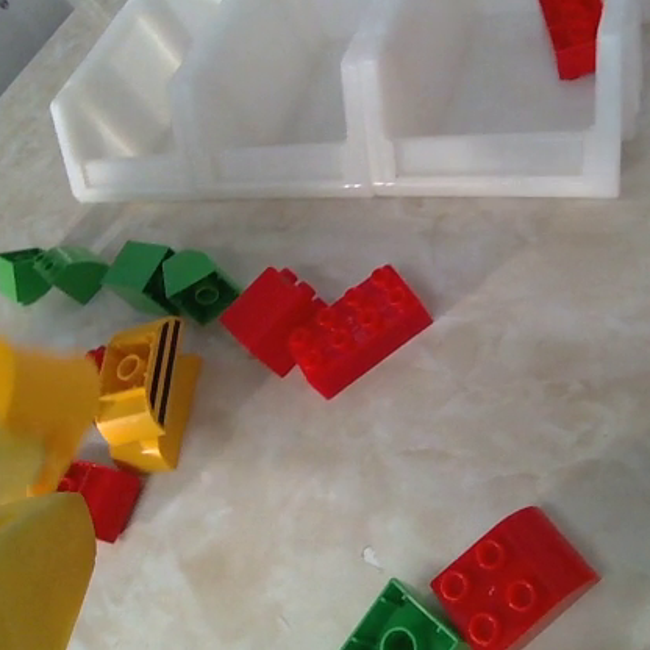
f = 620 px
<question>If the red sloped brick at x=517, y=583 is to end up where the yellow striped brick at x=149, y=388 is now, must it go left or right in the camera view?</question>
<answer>left</answer>
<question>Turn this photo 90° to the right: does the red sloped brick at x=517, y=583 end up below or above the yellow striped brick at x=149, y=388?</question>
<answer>below</answer>
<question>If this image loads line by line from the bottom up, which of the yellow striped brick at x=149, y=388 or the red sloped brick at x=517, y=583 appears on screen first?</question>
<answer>the red sloped brick</answer>
